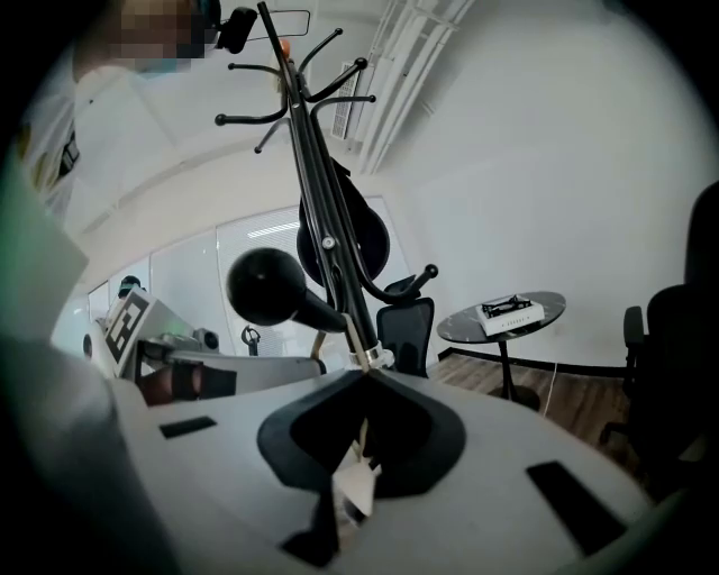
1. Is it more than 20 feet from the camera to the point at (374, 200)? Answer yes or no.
no
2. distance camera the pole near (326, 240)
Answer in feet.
approximately 0.5 feet
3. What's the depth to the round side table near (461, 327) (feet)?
approximately 3.0 feet
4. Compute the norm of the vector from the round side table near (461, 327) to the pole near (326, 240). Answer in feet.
approximately 3.3 feet
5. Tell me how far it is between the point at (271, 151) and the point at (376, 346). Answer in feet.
approximately 9.6 feet
